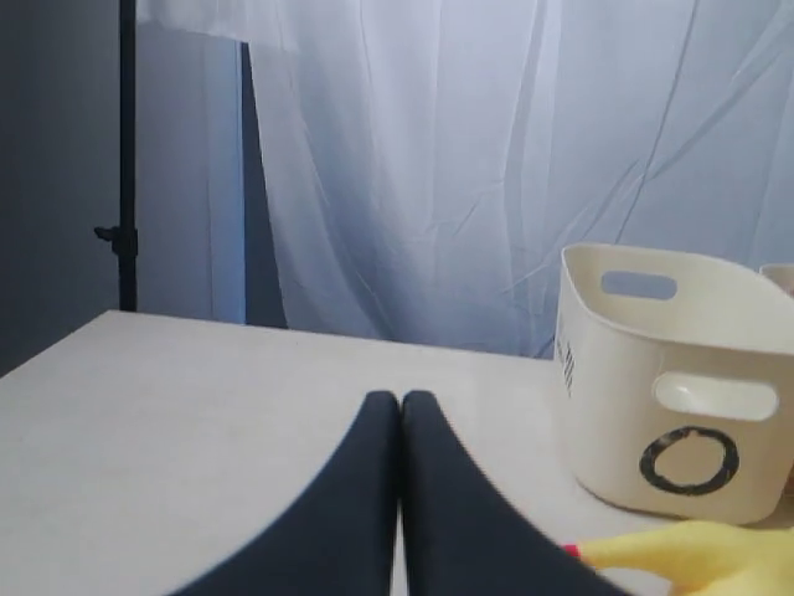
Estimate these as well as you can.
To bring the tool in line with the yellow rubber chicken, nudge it right.
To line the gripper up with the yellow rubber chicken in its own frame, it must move 17.2 centimetres down.
